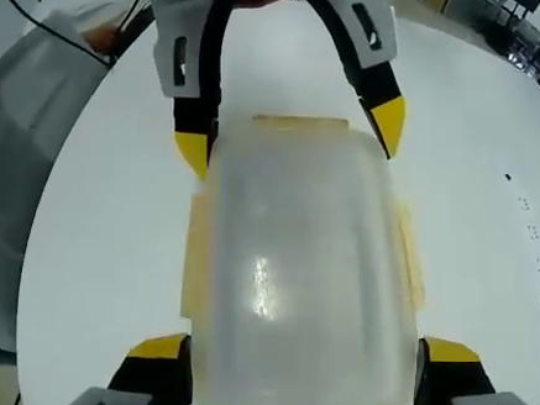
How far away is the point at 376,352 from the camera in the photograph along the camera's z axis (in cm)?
12.3

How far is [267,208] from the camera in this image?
17.4 centimetres

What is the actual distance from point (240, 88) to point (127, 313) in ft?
0.872

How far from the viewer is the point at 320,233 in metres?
0.164

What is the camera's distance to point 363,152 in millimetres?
194

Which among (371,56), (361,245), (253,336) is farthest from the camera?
(361,245)

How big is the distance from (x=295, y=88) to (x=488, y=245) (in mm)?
283

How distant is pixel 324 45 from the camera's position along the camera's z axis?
14.01 inches

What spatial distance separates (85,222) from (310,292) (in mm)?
218

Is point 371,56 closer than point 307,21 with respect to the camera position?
Yes

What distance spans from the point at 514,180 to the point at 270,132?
0.333 meters

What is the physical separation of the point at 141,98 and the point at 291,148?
232 millimetres

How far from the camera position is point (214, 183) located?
180mm

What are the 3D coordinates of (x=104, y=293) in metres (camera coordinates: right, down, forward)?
(-0.142, 0.073, 0.178)

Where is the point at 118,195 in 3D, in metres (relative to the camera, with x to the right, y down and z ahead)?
(-0.148, -0.008, 0.222)

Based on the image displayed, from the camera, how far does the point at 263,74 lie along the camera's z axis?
30.7 centimetres

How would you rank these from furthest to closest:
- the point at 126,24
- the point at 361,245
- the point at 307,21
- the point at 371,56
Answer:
the point at 126,24 → the point at 307,21 → the point at 361,245 → the point at 371,56

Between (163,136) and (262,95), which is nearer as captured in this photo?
(163,136)

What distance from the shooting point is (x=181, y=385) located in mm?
66

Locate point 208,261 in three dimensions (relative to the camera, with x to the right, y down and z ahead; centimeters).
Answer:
(-3.9, 3.6, 15.6)

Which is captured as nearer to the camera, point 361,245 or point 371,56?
point 371,56

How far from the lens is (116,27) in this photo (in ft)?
1.894

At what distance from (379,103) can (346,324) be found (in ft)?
0.413
